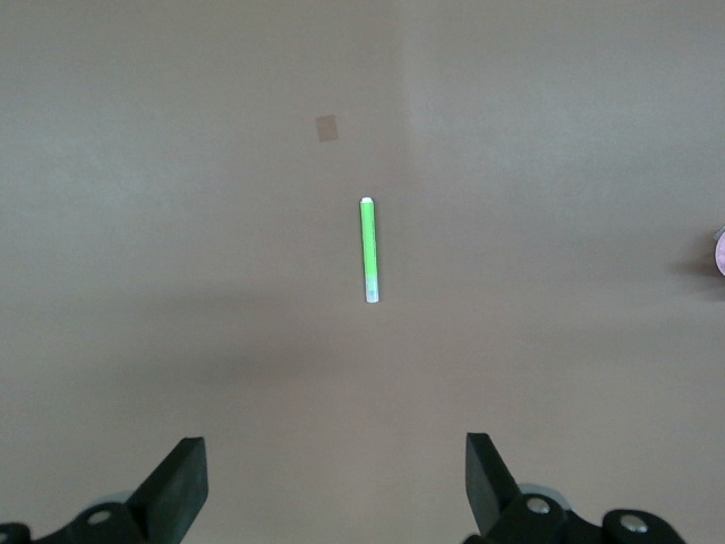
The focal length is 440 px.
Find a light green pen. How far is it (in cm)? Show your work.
Position in the image: (366, 204)
Opposite edges: (366, 197), (372, 301)
Size in pixels = √((372 − 366)² + (301 − 197)²) = 104 px
True size ≈ 13.3 cm
Depth = focal length × true size ÷ size in pixels = 440 × 13.3 ÷ 104 = 56.3 cm
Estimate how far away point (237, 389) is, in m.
0.60
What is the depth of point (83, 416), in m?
0.61
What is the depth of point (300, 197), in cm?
55.5
